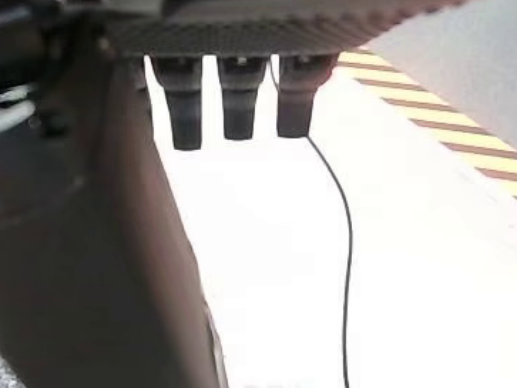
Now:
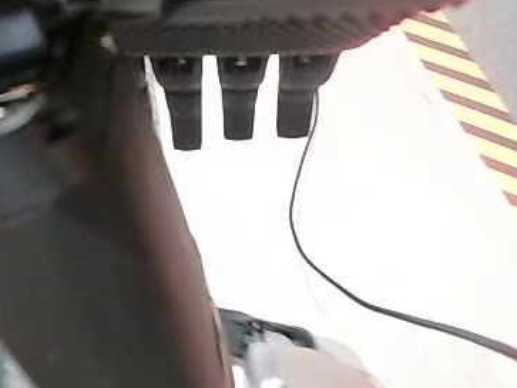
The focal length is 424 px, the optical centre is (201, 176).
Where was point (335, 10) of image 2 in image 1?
on the gripper
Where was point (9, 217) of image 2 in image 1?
on the gripper
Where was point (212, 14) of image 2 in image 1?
on the gripper
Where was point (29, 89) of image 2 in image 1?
moved
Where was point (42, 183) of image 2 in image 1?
on the gripper
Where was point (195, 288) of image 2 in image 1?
on the gripper
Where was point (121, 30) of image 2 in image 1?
on the gripper
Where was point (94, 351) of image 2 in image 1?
on the gripper
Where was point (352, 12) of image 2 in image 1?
on the gripper
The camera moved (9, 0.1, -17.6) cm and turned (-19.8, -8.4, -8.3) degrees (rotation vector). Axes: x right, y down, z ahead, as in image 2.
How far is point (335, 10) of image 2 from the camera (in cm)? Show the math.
Match in image 1: it moves with the camera, so can't triangulate
Depth ≈ 5.8 cm
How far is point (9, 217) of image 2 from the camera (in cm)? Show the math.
Match in image 1: it moves with the camera, so can't triangulate
Depth ≈ 5.7 cm
